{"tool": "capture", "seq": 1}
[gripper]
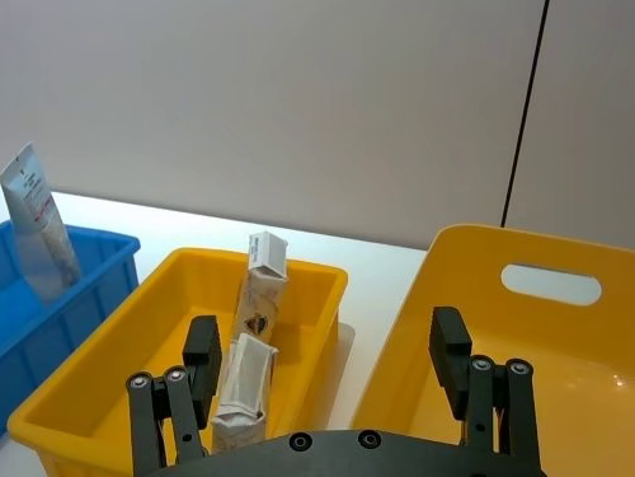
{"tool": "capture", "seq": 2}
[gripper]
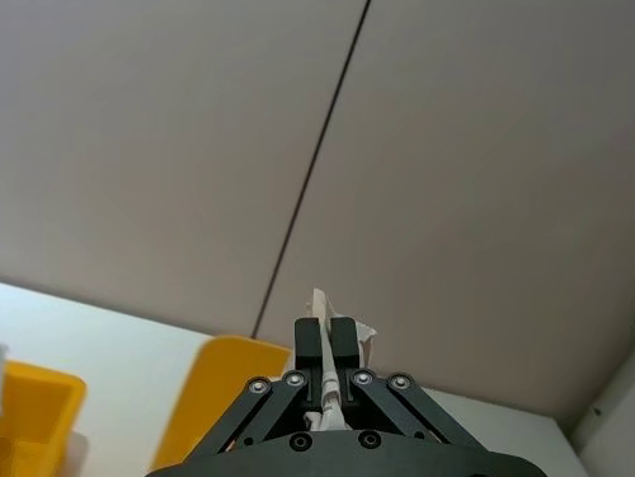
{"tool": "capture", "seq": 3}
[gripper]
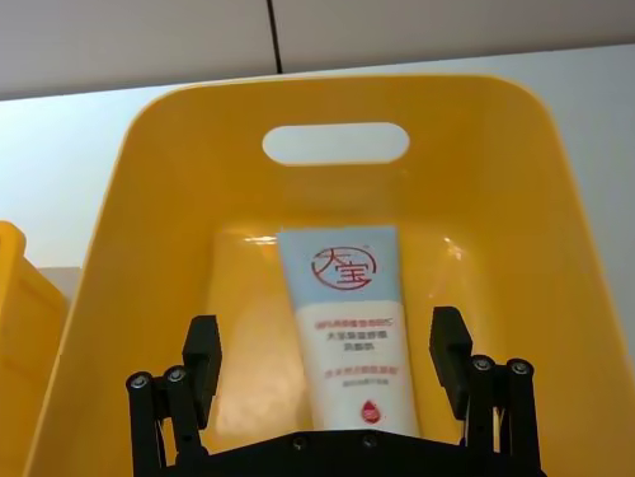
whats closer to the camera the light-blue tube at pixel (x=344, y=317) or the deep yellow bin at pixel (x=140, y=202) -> deep yellow bin
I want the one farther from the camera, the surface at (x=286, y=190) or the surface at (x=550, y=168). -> surface at (x=286, y=190)
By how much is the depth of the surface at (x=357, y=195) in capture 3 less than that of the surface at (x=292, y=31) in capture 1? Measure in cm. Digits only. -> 23.8
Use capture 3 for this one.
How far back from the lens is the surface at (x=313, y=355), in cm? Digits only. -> 29.2
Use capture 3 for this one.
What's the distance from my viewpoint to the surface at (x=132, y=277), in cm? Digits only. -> 24.3
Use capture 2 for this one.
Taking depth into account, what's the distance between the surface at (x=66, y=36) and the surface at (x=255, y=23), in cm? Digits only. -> 16.7
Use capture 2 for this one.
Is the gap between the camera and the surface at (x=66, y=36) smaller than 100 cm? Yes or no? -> yes
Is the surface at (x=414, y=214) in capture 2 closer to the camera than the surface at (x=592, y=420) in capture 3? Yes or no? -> no
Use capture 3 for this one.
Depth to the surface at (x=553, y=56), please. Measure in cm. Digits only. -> 44.2
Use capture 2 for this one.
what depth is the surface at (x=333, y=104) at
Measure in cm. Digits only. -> 47.7
